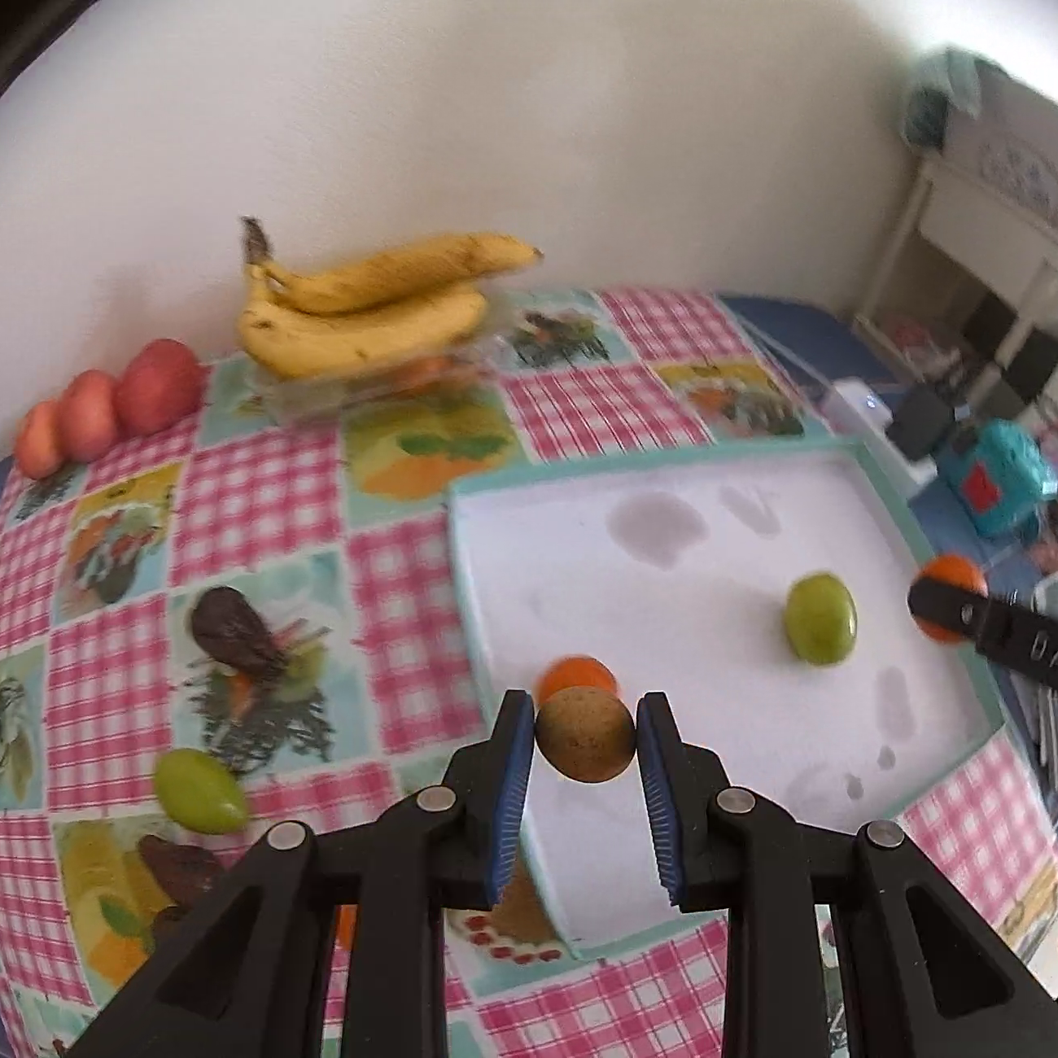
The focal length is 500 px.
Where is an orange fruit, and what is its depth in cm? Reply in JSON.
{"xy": [577, 670], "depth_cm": 20.6}
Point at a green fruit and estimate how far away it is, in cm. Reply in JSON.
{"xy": [821, 608], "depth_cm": 23.2}
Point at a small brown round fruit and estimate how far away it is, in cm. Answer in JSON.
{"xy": [581, 725], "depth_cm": 11.6}
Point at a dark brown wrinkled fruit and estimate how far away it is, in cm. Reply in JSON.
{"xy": [229, 630], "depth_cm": 19.9}
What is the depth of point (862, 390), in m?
0.373
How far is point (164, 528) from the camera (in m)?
0.242
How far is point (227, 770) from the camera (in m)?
0.186
